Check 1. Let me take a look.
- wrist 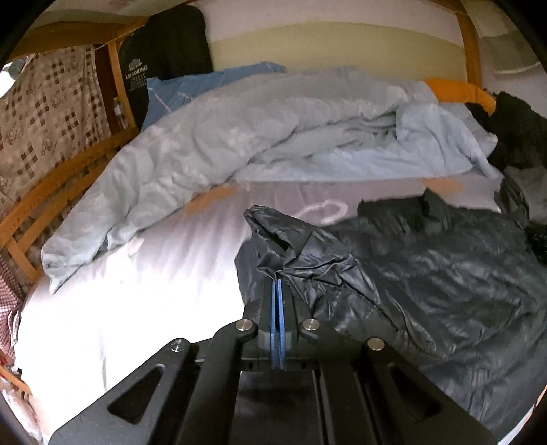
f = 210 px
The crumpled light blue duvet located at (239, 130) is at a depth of 0.518 metres.
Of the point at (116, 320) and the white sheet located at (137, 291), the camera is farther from the white sheet located at (137, 291).
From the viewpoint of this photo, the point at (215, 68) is 0.769 metres away.
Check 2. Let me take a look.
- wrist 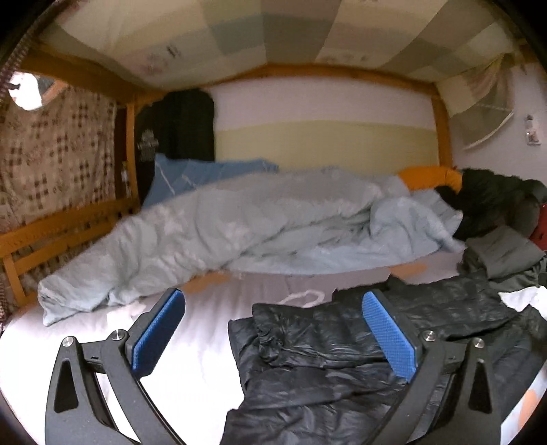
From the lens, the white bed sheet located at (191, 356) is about 0.288 metres away.
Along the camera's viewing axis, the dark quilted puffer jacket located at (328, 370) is 0.203 metres out.
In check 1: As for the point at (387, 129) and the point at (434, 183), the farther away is the point at (387, 129).
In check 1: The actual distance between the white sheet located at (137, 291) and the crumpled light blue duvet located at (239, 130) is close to 0.455 metres.
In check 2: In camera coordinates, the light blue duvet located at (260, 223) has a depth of 0.670 metres.
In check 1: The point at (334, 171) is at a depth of 0.482 metres.
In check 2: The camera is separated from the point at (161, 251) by 0.585 metres.
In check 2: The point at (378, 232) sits 0.638 metres from the camera.
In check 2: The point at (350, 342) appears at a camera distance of 0.260 metres.
